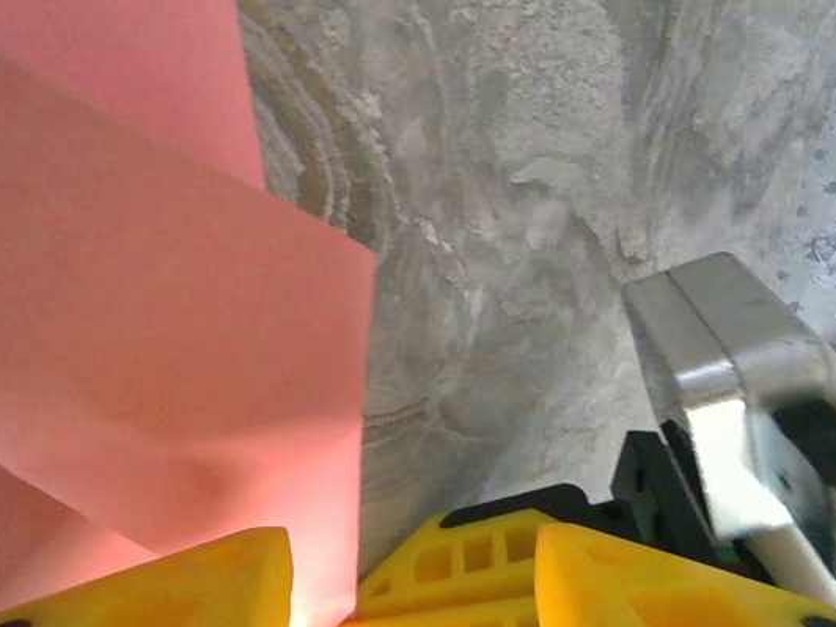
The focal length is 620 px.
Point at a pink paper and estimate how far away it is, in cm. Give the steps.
Position in the image: (131, 326)
Opposite edges: (25, 479), (199, 164)
Size in pixels = √((199 − 25)² + (479 − 164)²) = 360 px
Physical size ≈ 5.0 cm
Distance = focal length × physical size / size in pixels = 620 × 5.0 / 360 = 8.6 cm
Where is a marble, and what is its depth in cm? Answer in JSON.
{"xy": [539, 126], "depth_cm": 16.1}
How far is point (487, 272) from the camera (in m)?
0.163
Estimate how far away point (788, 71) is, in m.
0.351
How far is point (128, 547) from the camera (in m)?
0.101
